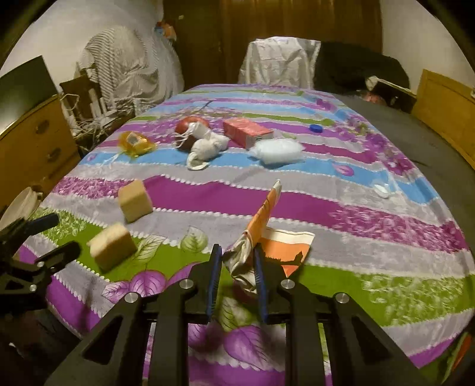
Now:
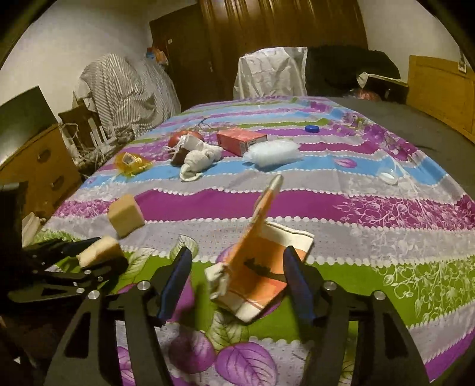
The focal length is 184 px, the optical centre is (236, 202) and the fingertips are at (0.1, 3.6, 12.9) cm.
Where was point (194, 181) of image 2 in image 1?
[201, 171]
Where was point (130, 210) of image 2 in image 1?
[141, 197]
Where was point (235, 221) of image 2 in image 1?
[241, 218]
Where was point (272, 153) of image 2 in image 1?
[278, 152]
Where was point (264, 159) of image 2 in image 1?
[269, 157]
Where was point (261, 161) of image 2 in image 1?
[267, 159]
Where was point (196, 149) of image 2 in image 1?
[203, 138]
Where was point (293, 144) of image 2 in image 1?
[298, 145]
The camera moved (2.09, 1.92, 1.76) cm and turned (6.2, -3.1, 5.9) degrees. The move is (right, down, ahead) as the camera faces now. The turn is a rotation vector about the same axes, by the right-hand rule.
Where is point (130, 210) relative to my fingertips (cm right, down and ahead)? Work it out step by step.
Same point in image 1: (141, 197)
Lens distortion: too large to triangulate
Estimated depth ~ 19.3 cm
Right of the camera ~ -12.7 cm
Down from the camera ~ 0.9 cm
Offset = (right, down, depth) - fingertips = (-12.7, 0.9, 19.3) - (0.1, 3.6, 12.9) = (-12.8, -2.7, 6.4) cm
If I closed now, would that point be between the fingertips? no
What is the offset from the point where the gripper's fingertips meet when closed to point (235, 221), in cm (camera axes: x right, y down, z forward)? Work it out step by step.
Same point in image 1: (241, 218)
Lens distortion: small
With the camera's turn undone = (241, 218) rotated by (-6.2, 3.1, -5.9) degrees = (254, 237)
Disparity in x = 254 - 235 = 19 px
Pixels from centre = 254 - 236 = 18 px
Depth = (focal length * move right - pixels from centre * move ahead) / disparity = (184 * 2.09 - 18 * 1.76) / 19 = (384.56 - 31.68) / 19 = 352.88 / 19 = 18.6 cm
Right of the camera = (x - centre x) * depth / focal length = (235 - 236) * 18.6 / 184 = -0.1 cm
Down from the camera = (y - centre y) * depth / focal length = (221 - 202) * 18.6 / 184 = 1.9 cm
Offset = (right, down, depth) - fingertips = (-0.1, 1.9, 18.6) - (0.1, 3.6, 12.9) = (-0.2, -1.7, 5.7) cm
If I closed now, would that point be between the fingertips? no
